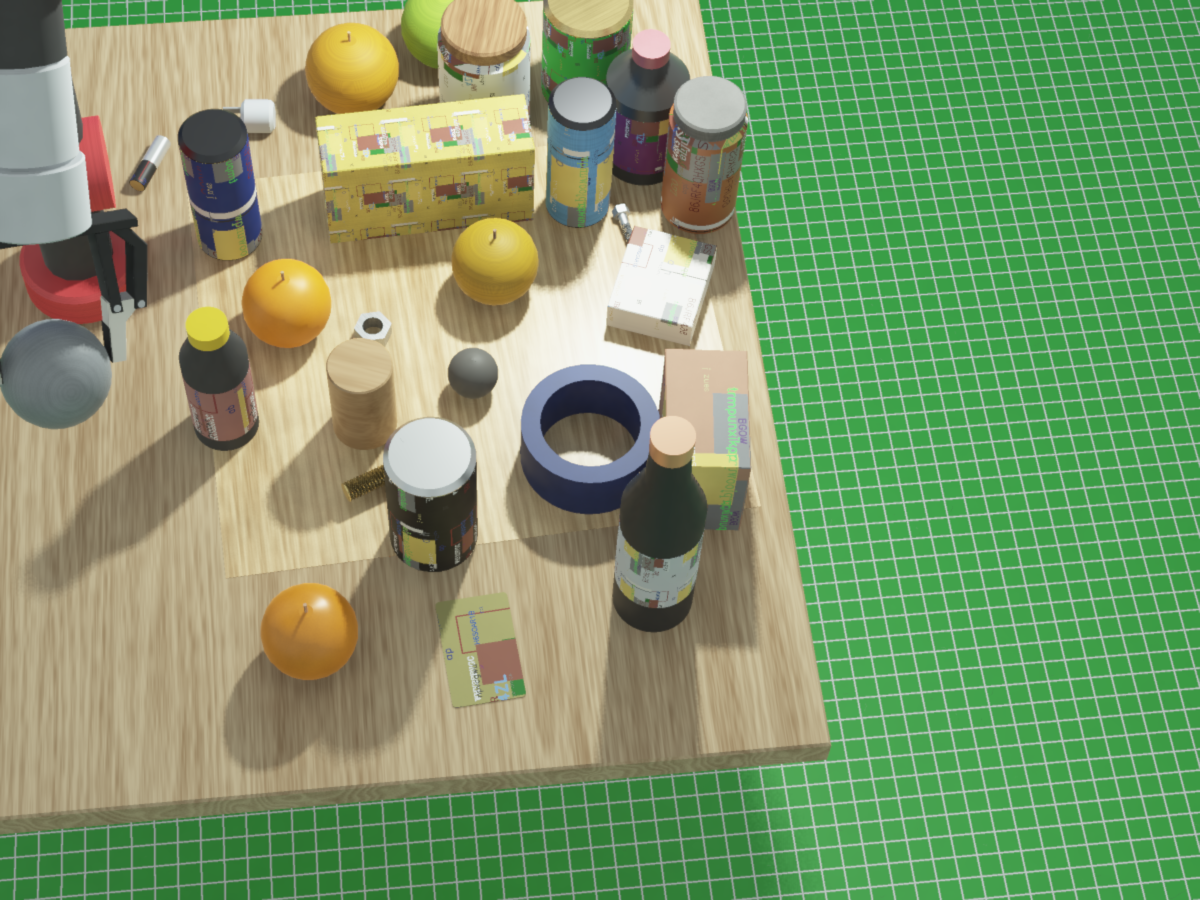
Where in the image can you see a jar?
(483, 51)

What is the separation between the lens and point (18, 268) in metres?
1.777

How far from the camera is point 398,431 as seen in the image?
157.0 cm

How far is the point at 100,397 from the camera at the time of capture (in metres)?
1.334

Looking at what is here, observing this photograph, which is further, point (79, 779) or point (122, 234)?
point (79, 779)

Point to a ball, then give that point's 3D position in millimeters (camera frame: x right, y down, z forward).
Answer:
[473, 373], at (-97, -59, 1699)

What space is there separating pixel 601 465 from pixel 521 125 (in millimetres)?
294

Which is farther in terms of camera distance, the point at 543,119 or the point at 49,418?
the point at 543,119

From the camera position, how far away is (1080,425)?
2.583 metres

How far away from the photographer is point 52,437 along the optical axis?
169.8cm

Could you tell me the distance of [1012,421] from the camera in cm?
258.2

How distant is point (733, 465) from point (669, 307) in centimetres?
19.8

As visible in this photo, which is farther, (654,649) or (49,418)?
(654,649)

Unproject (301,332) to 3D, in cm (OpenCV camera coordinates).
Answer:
(-23.0, -9.1, 171.0)

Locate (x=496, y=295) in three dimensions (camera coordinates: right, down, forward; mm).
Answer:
(-81, -121, 1739)

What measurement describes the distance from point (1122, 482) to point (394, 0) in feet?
3.663

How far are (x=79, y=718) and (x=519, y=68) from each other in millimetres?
617

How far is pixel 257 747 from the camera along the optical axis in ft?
5.164

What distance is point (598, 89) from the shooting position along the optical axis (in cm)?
172.2
